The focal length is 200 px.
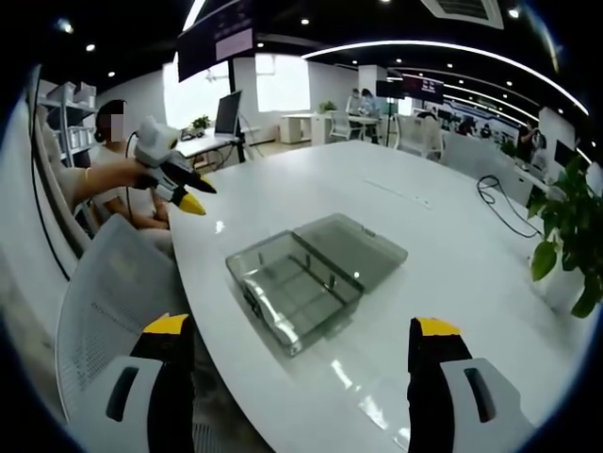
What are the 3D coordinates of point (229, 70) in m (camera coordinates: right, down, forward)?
(-0.382, -0.844, 0.744)

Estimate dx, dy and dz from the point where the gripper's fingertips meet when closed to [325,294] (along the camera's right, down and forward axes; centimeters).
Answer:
(2.9, 2.8, 14.4)

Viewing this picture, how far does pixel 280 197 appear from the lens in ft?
1.721

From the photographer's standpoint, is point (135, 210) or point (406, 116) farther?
point (406, 116)

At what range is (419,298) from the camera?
24.7 cm

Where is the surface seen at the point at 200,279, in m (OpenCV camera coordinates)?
(-0.171, 0.082, 0.296)

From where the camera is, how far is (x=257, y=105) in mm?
4213

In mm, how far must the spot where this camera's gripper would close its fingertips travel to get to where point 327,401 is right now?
120

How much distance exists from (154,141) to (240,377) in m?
0.357

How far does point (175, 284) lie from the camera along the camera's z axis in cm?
29.6

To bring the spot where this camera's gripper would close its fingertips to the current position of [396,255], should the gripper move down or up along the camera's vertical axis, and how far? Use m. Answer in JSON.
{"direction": "up", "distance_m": 0.023}

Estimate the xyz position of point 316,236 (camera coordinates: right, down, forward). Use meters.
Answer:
(0.024, 0.009, 0.334)

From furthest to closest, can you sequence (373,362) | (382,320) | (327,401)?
(382,320) > (373,362) > (327,401)

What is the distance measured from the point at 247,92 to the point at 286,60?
1487 millimetres

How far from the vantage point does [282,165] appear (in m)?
0.760

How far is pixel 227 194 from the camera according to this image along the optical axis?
22.08 inches

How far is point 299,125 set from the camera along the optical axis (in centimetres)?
432.8

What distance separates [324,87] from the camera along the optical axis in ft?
15.475

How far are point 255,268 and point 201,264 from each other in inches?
4.33

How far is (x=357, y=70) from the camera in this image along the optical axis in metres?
4.778

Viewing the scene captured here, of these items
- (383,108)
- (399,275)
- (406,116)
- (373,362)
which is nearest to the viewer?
(373,362)

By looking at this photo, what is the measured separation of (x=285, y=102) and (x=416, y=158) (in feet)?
15.745

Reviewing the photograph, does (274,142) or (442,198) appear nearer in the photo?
(442,198)

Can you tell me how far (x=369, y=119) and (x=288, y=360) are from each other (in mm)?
3988

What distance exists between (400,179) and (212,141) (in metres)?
0.904

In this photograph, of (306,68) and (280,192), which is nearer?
(280,192)

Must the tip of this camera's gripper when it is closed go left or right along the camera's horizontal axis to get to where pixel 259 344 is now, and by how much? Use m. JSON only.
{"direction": "left", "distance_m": 0.056}
